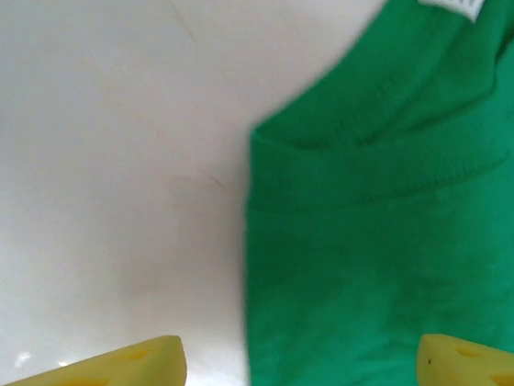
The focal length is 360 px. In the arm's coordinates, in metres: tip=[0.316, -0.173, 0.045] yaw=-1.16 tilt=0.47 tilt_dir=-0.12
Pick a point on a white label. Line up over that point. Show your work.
White label: at (470, 12)
Spot straight below the gripper: (280, 321)
Offset right in the image: about 0.070 m
Offset up in the image: about 0.105 m
Image right, in the arm's axes = (cos(yaw), sin(yaw)) = (cos(-1.16), sin(-1.16)) = (0.399, -0.917)
Image up, in the arm's axes = (-sin(yaw), cos(yaw)) = (0.917, 0.399)
Move = offset right * image right + offset up * image up = 0.070 * (0.399, -0.917) + 0.105 * (0.917, 0.399) = (0.124, -0.022) m
New position = tip + move = (0.316, -0.173) + (0.124, -0.022) = (0.440, -0.195) m
Distance to move = sqrt(0.124^2 + (-0.022)^2) = 0.126 m
Lined up to begin with (within 0.02 m)? 0.126 >= 0.02, so no
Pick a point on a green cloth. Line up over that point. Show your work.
Green cloth: at (417, 207)
Spot straight below the gripper: (280, 321)
Offset right in the image: about 0.050 m
Offset up in the image: about 0.037 m
Image right, in the arm's axes = (cos(yaw), sin(yaw)) = (cos(-1.16), sin(-1.16)) = (0.399, -0.917)
Image up, in the arm's axes = (-sin(yaw), cos(yaw)) = (0.917, 0.399)
Move = offset right * image right + offset up * image up = 0.050 * (0.399, -0.917) + 0.037 * (0.917, 0.399) = (0.054, -0.031) m
New position = tip + move = (0.316, -0.173) + (0.054, -0.031) = (0.370, -0.204) m
Distance to move = sqrt(0.054^2 + (-0.031)^2) = 0.062 m
Lined up to begin with (within 0.02 m)? 0.062 >= 0.02, so no
